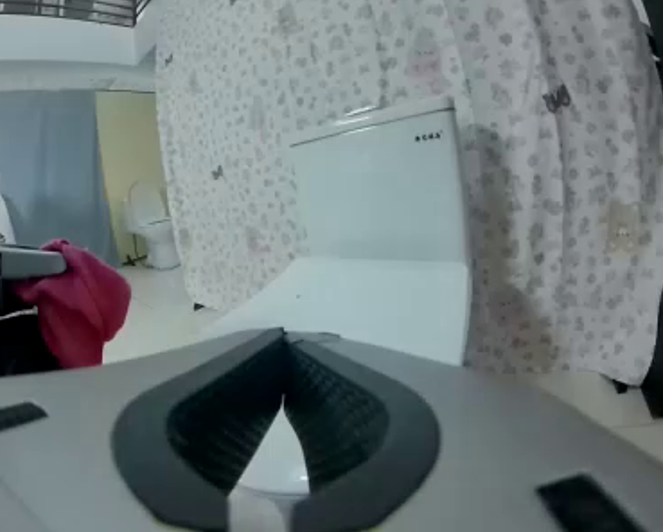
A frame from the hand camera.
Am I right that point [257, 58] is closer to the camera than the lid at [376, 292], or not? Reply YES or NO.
NO
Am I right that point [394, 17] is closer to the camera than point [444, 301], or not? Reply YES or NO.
NO
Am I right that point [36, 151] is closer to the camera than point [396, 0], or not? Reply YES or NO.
NO
